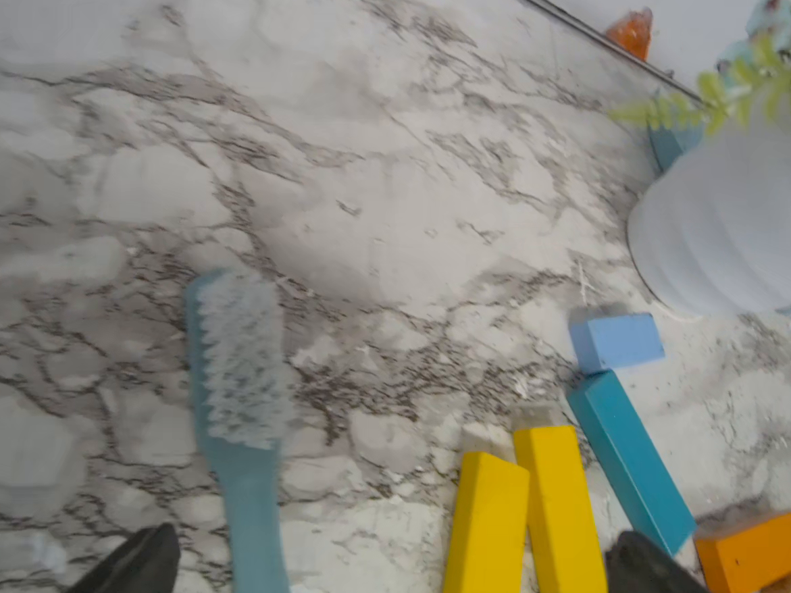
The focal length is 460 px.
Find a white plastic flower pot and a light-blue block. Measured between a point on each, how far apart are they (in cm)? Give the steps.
White plastic flower pot: at (746, 236), depth ≈ 25.2 cm
Light-blue block: at (629, 458), depth ≈ 24.6 cm
Offset in the image plane ≈ 13.2 cm
Depth offset = 25.2 − 24.6 = 0.6 cm
Total distance = √(offset in the image plane² + depth offset²) = √(13.2² + 0.6²) = 13.2 cm
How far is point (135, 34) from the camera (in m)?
0.22
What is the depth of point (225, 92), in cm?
23.1
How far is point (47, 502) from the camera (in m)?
0.15
